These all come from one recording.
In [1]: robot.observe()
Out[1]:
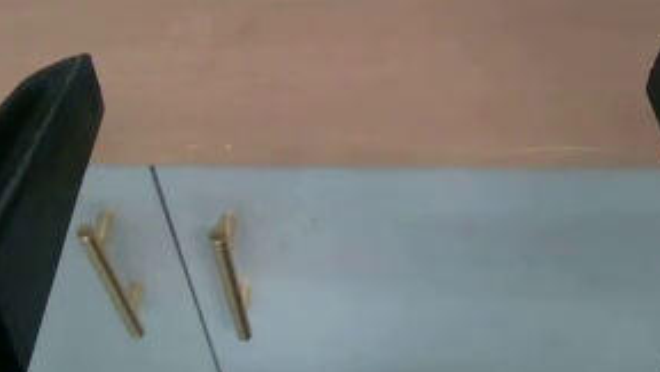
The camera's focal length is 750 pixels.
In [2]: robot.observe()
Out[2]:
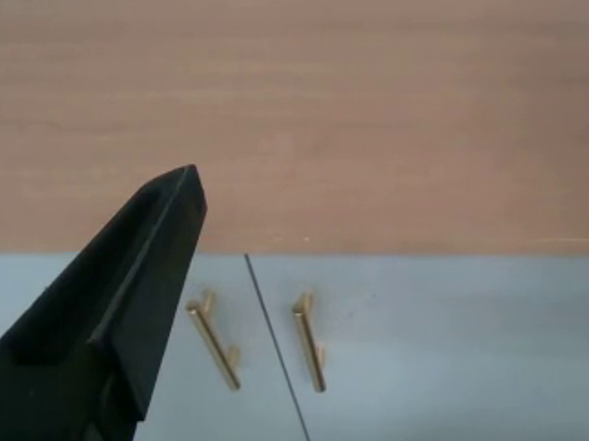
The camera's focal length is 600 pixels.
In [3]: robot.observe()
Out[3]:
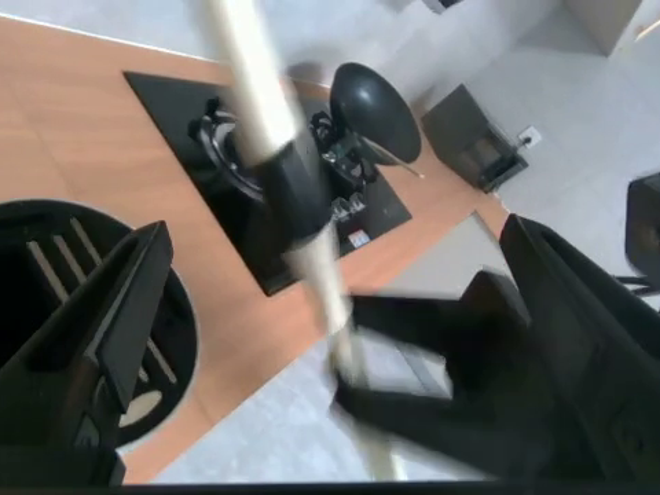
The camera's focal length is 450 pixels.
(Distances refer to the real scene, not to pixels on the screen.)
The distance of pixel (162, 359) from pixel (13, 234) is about 0.10 m.
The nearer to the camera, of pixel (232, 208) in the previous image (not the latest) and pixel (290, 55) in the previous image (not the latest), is pixel (232, 208) in the previous image (not the latest).
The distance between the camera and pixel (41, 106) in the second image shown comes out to 0.53 m.
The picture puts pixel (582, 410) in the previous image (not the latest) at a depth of 0.68 m.
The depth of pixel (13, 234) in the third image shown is 0.22 m.
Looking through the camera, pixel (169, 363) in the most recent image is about 0.24 m away.
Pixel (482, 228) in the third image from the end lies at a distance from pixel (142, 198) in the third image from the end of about 0.21 m.
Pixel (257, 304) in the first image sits 0.61 m from the camera.
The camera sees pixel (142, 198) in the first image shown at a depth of 0.45 m.
